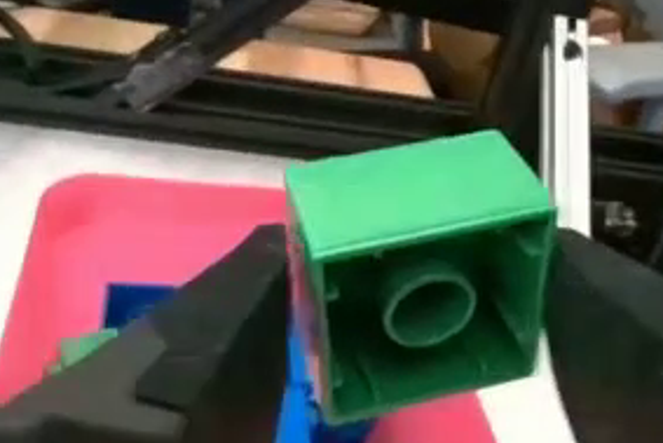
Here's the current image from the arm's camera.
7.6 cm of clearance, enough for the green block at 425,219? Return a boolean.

true

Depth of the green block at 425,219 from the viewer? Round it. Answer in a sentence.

The z-distance from the camera to the green block at 425,219 is 9 cm.

